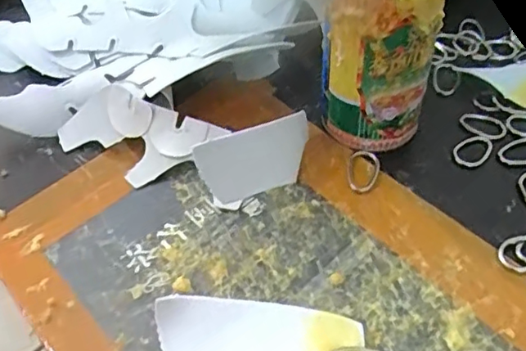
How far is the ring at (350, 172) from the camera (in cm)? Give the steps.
Edge pixels: (362, 150), (362, 194)
True span ≈ 2.7 cm
Span in the image = 194 - 150 = 44 px
Focal length ≈ 570 px
Distance from the camera = focal length × true span / span in the image = 570 × 2.7 / 44 = 35.0 cm
